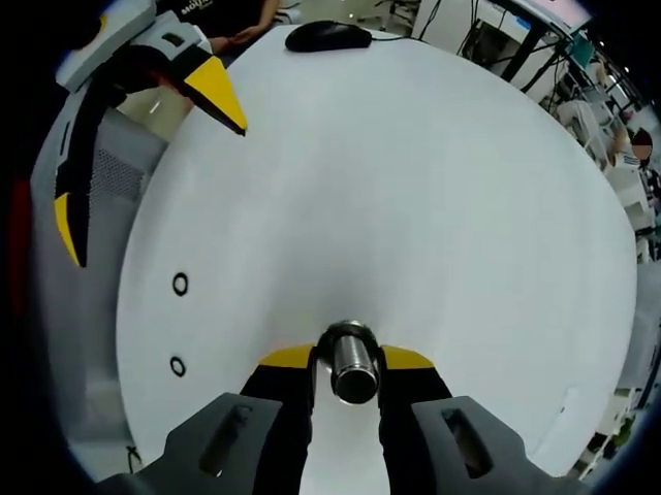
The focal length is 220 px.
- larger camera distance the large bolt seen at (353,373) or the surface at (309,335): the surface at (309,335)
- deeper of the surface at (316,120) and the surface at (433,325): the surface at (316,120)
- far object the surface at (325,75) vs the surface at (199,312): the surface at (325,75)
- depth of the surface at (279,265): 0.148 m
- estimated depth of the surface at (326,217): 0.153 m
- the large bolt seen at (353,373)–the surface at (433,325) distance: 0.092 m
